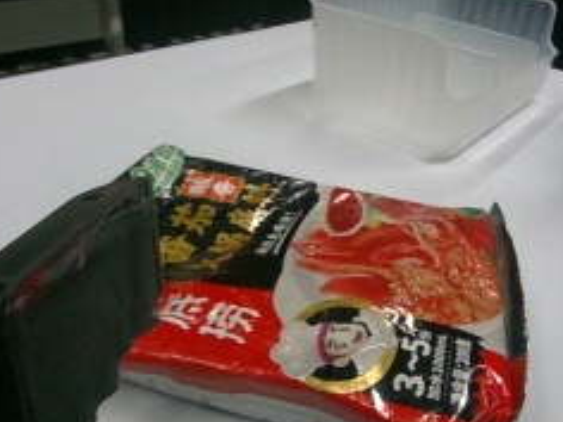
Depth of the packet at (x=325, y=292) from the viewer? It's 198 millimetres away.
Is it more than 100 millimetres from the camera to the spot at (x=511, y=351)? yep
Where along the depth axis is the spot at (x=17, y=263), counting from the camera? Estimated at 68 millimetres.
